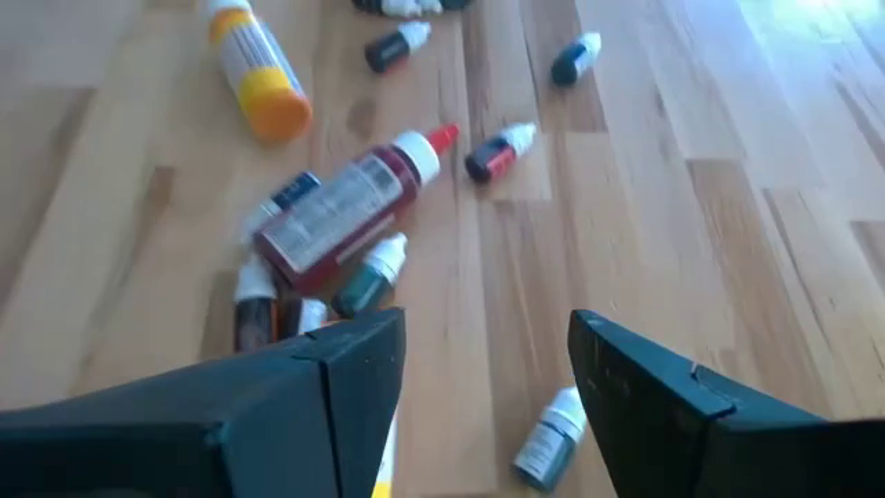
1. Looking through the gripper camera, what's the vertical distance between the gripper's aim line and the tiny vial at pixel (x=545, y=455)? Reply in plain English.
To bring the jaws onto the tiny vial at pixel (x=545, y=455) vertically in the wrist view, the gripper should travel 8.5 cm down.
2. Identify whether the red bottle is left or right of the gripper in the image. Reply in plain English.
Relative to my fingers, the red bottle is on my left.
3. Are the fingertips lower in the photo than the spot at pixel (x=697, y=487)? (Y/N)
N.
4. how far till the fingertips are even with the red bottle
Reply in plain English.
Along the tool axis, the red bottle sits beyond the tool tip by 9.9 cm.
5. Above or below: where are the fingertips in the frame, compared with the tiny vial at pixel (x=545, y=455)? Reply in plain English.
In the frame, the fingertips are above the tiny vial at pixel (x=545, y=455).
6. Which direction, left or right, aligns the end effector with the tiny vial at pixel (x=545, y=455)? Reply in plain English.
With respect to the fingers, the tiny vial at pixel (x=545, y=455) is located on the right.
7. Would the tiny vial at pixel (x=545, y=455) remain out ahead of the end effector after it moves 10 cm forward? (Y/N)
N
